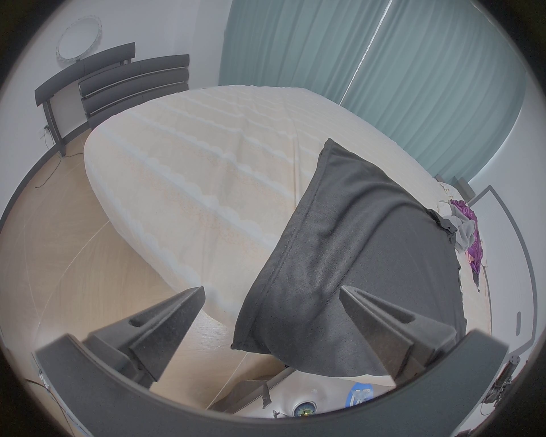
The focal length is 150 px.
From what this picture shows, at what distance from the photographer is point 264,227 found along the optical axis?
6.40 inches

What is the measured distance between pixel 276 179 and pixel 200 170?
106 millimetres

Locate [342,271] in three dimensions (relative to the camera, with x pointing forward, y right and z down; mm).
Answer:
(153, 79, 60)

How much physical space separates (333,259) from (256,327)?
0.355 ft

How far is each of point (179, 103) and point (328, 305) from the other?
51.4 cm

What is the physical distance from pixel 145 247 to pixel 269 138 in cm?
27.0

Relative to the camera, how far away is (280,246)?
15.5 cm

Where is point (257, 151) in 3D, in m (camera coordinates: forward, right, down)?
(0.235, -0.026, -0.112)

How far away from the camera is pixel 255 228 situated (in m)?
0.159

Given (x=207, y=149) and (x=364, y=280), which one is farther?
(x=207, y=149)

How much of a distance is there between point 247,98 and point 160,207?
47.8 cm

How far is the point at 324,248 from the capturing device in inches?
6.40

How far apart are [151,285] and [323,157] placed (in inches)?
26.01

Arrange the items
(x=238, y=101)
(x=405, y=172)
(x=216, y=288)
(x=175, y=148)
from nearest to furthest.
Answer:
(x=216, y=288), (x=175, y=148), (x=238, y=101), (x=405, y=172)

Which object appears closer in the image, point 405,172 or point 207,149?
point 207,149

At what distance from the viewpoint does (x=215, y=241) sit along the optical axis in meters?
0.140

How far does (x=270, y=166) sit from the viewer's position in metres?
0.222

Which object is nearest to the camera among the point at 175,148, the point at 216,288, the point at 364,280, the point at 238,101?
the point at 216,288

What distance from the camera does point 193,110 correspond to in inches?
10.88

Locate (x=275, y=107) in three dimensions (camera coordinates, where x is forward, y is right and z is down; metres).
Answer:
(0.396, 0.008, -0.346)

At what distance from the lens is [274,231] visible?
163 millimetres

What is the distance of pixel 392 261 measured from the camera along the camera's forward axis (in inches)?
7.24

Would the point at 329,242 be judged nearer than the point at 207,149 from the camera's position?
Yes
